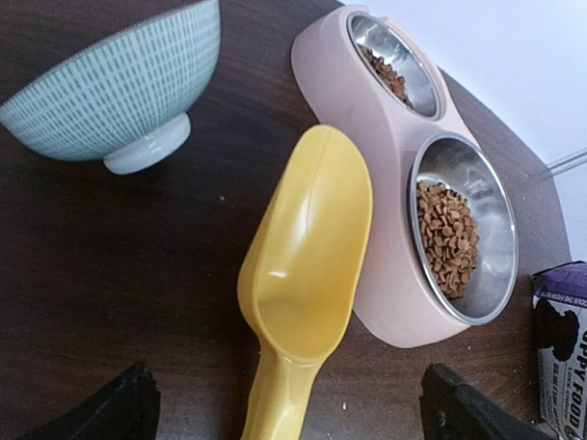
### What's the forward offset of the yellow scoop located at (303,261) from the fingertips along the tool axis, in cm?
6.6

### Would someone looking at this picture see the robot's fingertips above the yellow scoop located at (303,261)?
no

